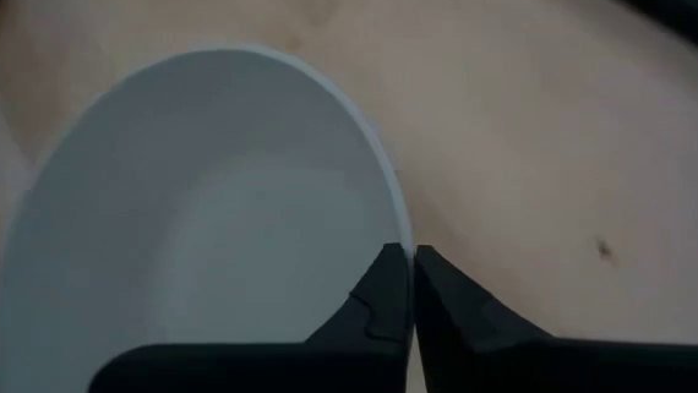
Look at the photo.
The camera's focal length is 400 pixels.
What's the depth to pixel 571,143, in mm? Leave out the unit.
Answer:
170
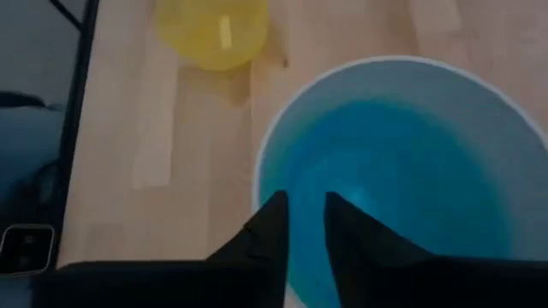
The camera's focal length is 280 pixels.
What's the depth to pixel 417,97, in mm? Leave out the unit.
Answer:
172
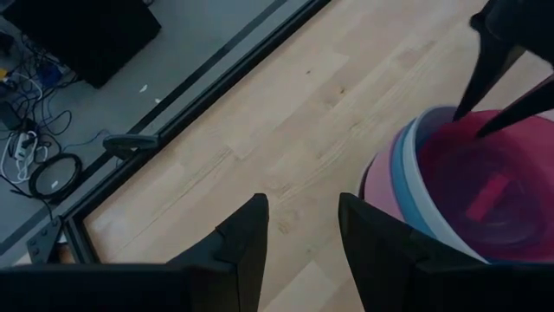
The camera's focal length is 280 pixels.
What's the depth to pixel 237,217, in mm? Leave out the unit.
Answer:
83
